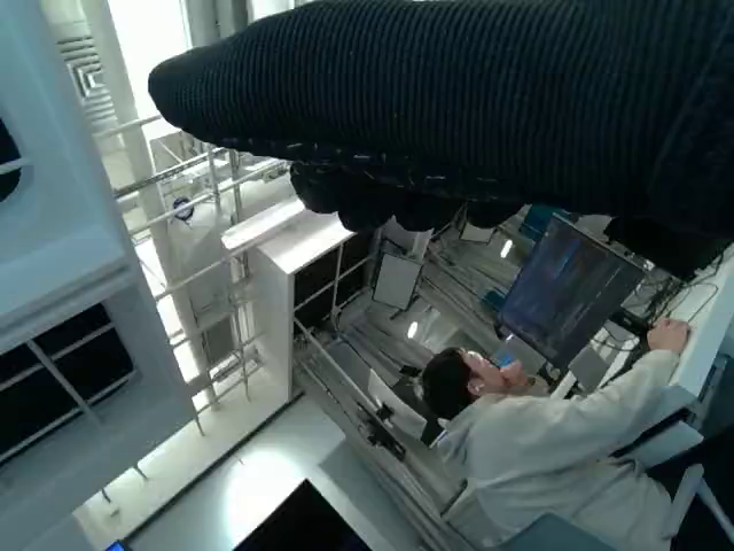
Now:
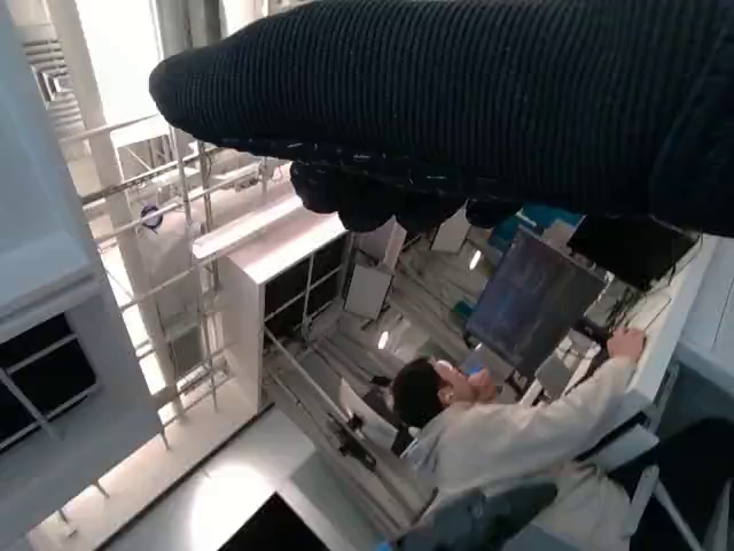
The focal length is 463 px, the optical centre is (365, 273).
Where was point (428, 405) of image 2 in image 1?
[457, 397]
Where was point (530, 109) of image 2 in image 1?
on the gripper
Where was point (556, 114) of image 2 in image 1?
on the gripper
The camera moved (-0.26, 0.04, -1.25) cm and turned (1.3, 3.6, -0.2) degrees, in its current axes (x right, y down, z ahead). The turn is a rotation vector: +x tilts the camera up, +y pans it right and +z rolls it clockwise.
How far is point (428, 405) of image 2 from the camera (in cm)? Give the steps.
In image 1: (457, 397)
Lens distortion: small
With the camera's turn undone = (457, 397) rotated by (-1.3, -3.6, 0.2) degrees = (427, 407)
Shift in y = 407 − 405 = 2 px, too small to triangulate
Estimated depth ≈ 118.7 cm
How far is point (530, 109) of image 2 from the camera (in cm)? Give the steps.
In image 1: it moves with the camera, so can't triangulate
Estimated depth ≈ 6.2 cm
